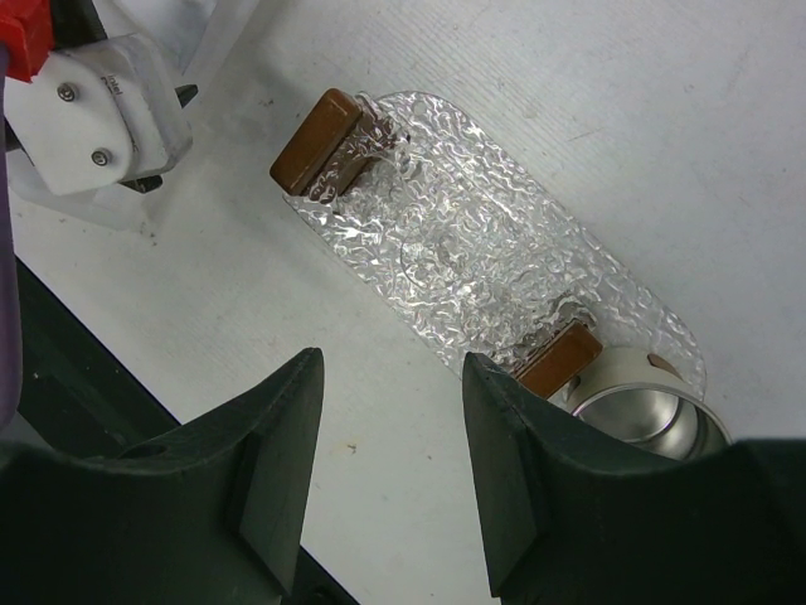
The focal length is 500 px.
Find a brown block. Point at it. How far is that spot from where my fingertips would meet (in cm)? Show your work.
Where the fingertips would meet: pixel (390, 363), depth ≈ 14.9 cm
Brown block: pixel (574, 347), depth ≈ 23.8 cm
Forward = object depth - fingertip depth = 23.8 - 14.9 = 8.9 cm
Right of the fingertips ≈ 8.7 cm
Down from the fingertips ≈ 0.4 cm
Total distance = sqrt(forward^2 + right^2 + down^2) = sqrt(8.9^2 + 8.7^2 + 0.4^2) = 12.5 cm
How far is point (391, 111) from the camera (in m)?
0.324
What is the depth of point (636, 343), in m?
0.305
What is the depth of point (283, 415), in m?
0.098
